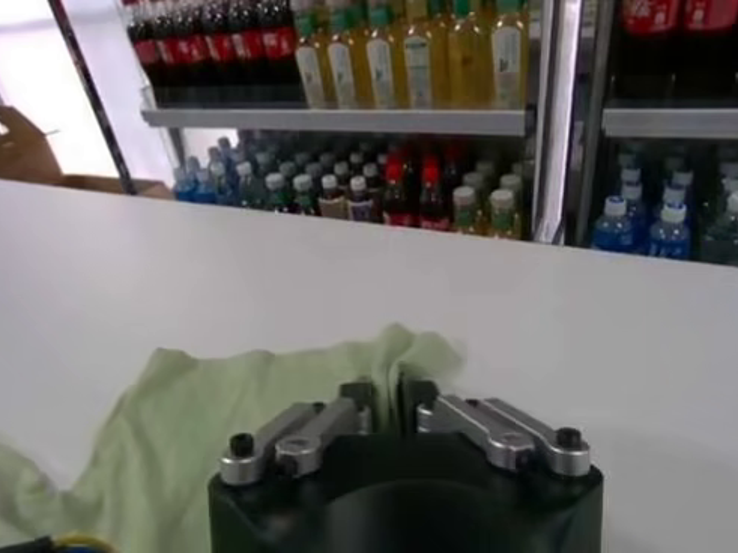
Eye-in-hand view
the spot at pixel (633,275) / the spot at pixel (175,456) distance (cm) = 24
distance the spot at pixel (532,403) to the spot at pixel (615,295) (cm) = 9
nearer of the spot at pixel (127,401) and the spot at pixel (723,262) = spot at pixel (127,401)
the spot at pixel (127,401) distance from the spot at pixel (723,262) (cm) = 82
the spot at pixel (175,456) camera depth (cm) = 21
